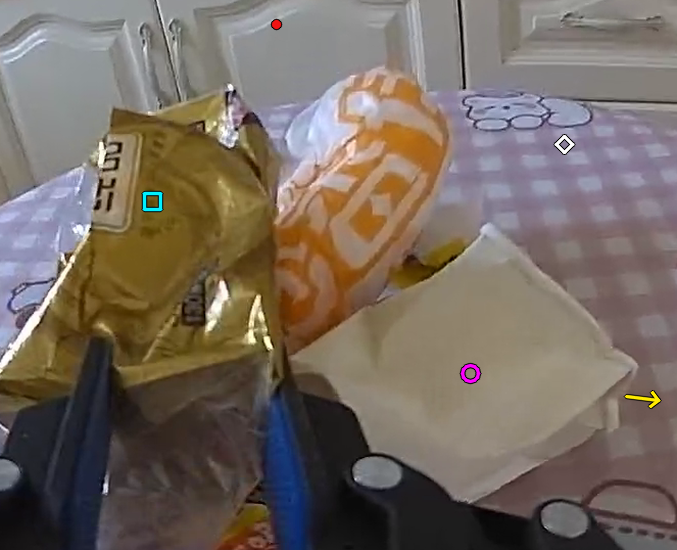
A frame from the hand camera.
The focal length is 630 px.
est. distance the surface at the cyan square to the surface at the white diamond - 10 inches
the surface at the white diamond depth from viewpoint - 13 inches
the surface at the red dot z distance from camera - 30 inches
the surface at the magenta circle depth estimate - 6 inches
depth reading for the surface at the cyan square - 5 inches
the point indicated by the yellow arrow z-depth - 8 inches
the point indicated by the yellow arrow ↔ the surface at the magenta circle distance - 3 inches
